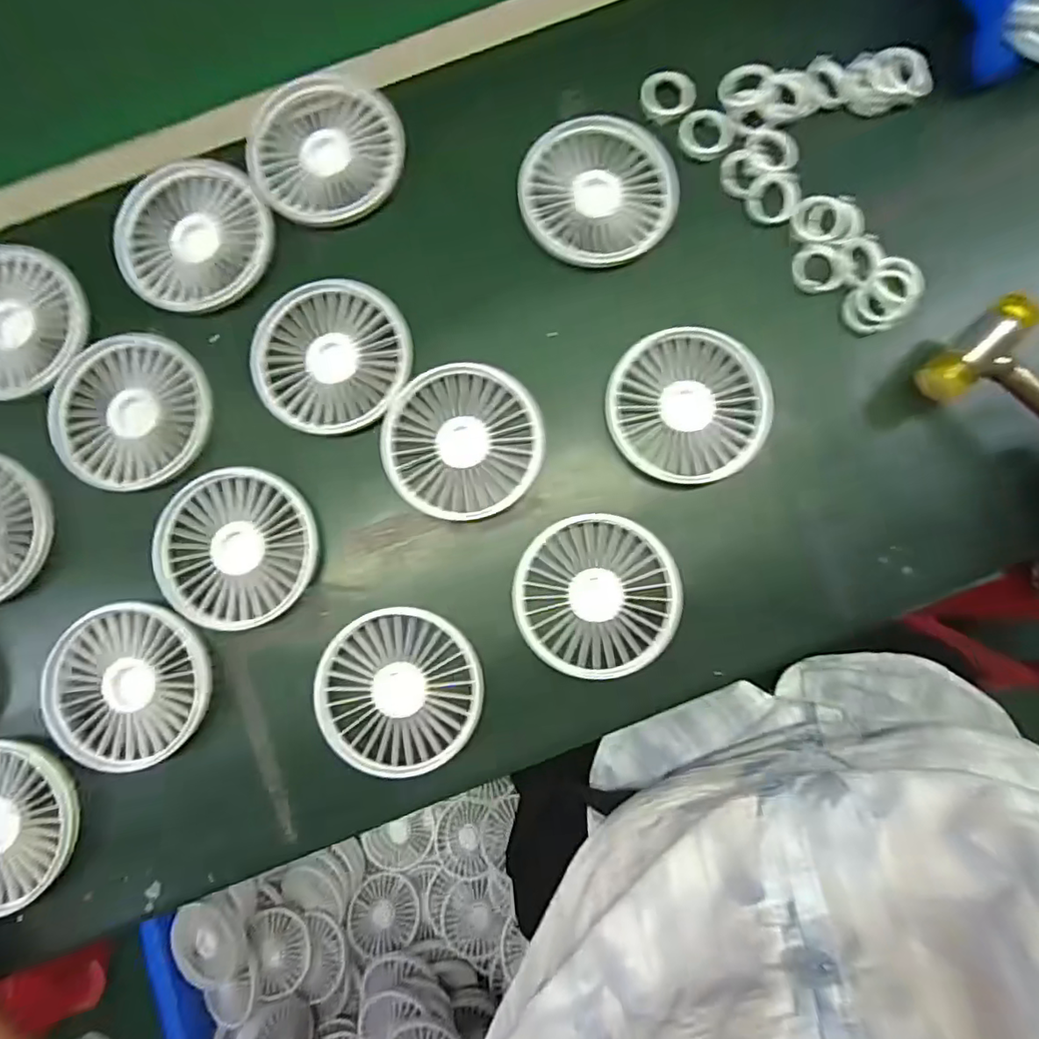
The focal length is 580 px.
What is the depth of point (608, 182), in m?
0.339
